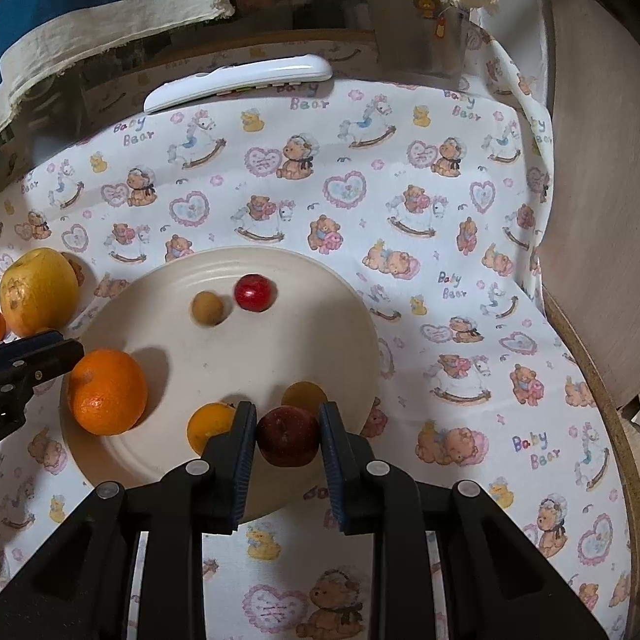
With left and right reversed by mistake, which of the tangerine seen at (108, 387) or the red cherry tomato seen at (253, 292) would be picked as 'the one on the right'? -> the tangerine
Cropping steadily from the left border, which object starts losing pixels first: the tangerine seen at (108, 387) or the dark red apple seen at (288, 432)? -> the tangerine
Dragging both straight at the camera, does the dark red apple reach it after the red cherry tomato seen at (253, 292)? -> no
A rope from the camera is just long enough to reach the red cherry tomato seen at (253, 292). Would it reach the dark red apple too? -> yes
